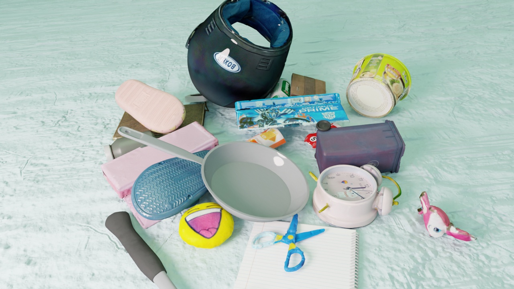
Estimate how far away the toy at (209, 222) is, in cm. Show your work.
Opposite edges: (178, 225), (233, 225)
Actual size across the view ≈ 9.4 cm
Apparent size = 233 − 178 = 55 px
Focal length ≈ 370 px
Depth = focal length × actual size / apparent size = 370 × 9.4 / 55 = 63.2 cm
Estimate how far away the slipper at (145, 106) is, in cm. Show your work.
Opposite edges: (116, 90), (181, 123)
Actual size across the view ≈ 17.1 cm
Apparent size = √((181 − 116)² + (123 − 90)²) = 73 px
Depth = focal length × actual size / apparent size = 370 × 17.1 / 73 = 86.7 cm
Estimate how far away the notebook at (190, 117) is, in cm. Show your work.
Opposite edges: (117, 128), (205, 116)
Actual size across the view ≈ 22.5 cm
Apparent size = √((205 − 117)² + (128 − 116)²) = 89 px
Depth = focal length × actual size / apparent size = 370 × 22.5 / 89 = 93.5 cm
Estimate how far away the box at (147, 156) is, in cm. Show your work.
Opposite edges: (123, 200), (211, 134)
Actual size across the view ≈ 22.3 cm
Apparent size = √((211 − 123)² + (200 − 134)²) = 110 px
Depth = focal length × actual size / apparent size = 370 × 22.3 / 110 = 75.0 cm
